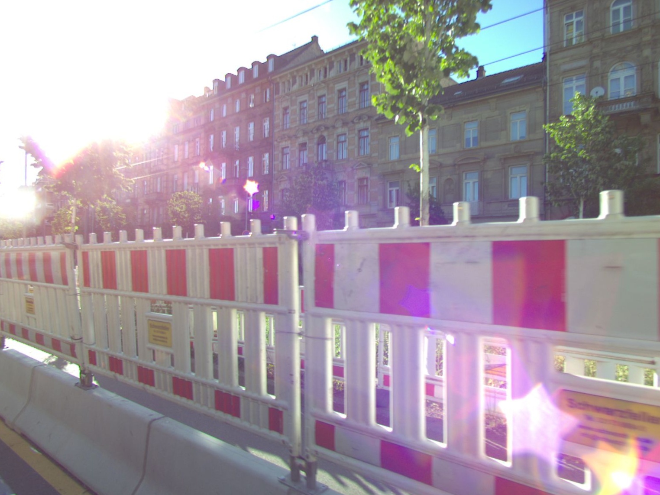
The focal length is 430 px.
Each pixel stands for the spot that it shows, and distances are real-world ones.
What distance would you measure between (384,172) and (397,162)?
1275 millimetres

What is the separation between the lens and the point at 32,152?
1024 centimetres

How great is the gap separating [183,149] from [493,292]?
11888 millimetres

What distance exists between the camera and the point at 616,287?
11.5 m

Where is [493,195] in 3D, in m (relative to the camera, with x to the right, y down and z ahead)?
(10.62, -3.28, 28.45)

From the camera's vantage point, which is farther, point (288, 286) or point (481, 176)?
point (481, 176)

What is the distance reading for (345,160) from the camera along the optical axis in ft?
118

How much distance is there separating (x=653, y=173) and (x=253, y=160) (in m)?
33.2

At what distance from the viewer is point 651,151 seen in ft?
76.6

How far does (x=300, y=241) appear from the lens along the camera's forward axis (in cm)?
3276

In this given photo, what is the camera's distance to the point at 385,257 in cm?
3359

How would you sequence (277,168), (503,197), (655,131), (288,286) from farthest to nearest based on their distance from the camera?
(277,168) → (503,197) → (655,131) → (288,286)

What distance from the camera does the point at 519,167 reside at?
27.9 m

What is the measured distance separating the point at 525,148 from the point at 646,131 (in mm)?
6035

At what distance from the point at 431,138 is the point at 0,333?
860 centimetres

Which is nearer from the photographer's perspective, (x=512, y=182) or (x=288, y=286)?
(x=288, y=286)

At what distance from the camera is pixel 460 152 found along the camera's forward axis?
1179 inches

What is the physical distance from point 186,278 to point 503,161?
2059 cm

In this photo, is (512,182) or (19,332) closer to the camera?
(19,332)

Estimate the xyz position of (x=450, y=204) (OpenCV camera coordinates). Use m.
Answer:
(8.32, -2.89, 30.32)

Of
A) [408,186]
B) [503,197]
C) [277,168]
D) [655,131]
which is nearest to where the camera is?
[655,131]

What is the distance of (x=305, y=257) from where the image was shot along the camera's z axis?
38417 mm

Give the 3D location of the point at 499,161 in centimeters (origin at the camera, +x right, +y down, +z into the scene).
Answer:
(1094, -540, 2827)
